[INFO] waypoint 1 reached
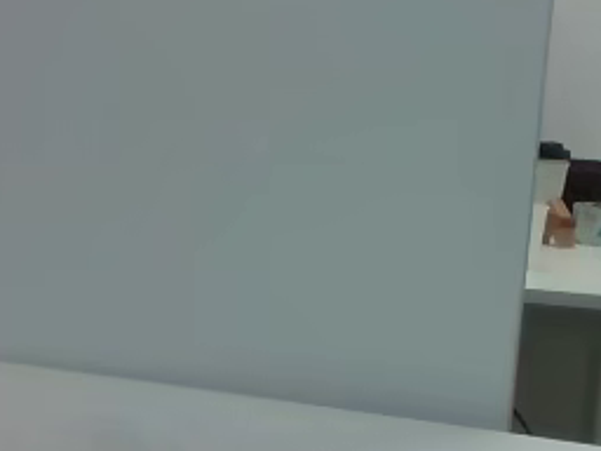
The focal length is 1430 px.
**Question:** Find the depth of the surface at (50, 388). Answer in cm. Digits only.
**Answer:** 78.3

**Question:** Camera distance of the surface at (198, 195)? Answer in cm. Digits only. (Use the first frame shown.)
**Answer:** 79.6

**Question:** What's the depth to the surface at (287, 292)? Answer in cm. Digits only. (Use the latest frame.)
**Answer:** 79.0

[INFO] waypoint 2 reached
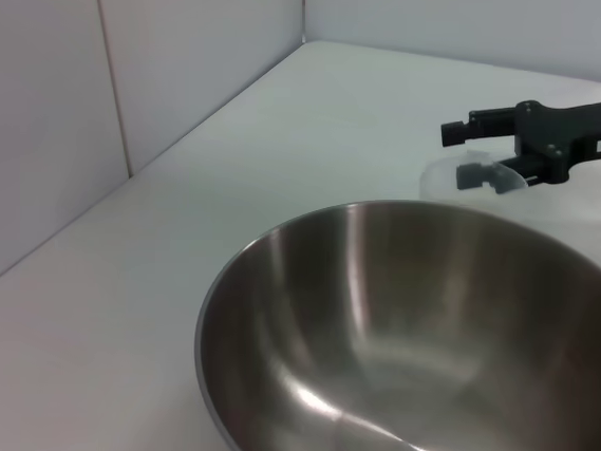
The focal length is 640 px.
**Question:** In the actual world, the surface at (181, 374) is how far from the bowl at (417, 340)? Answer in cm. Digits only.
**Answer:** 15.1

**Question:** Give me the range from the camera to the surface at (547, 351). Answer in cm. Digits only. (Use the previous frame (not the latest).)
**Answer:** 141.5

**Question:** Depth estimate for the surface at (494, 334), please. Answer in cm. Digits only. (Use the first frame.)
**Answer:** 76.5

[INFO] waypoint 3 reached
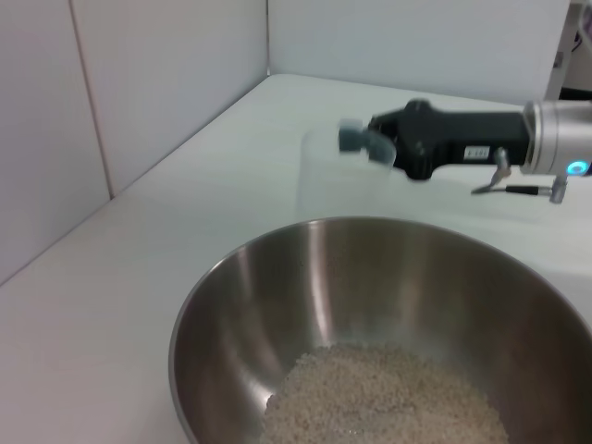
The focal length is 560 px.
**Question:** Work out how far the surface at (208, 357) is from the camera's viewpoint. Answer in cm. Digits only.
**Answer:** 32.7

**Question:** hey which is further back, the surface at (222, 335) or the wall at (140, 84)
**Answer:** wall at (140, 84)

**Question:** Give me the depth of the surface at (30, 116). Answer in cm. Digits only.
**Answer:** 45.1

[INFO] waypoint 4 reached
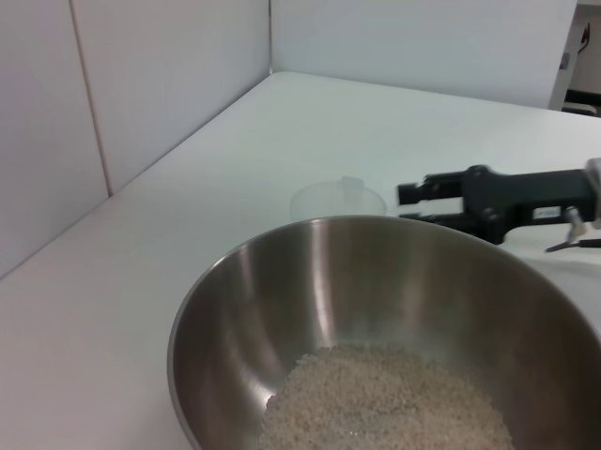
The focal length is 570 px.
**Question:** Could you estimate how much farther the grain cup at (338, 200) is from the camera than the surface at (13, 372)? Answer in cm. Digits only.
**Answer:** 18.2

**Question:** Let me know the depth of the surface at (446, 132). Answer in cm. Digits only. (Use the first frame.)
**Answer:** 75.9

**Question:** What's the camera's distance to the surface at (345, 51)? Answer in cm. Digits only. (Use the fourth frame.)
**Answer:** 81.5

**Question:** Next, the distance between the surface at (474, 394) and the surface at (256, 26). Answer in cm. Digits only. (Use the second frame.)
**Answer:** 51.4

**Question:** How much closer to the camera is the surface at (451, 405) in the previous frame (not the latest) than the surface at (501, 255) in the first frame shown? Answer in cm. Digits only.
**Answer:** 40.2

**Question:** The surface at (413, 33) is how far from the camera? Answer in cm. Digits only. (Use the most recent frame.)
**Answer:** 76.6

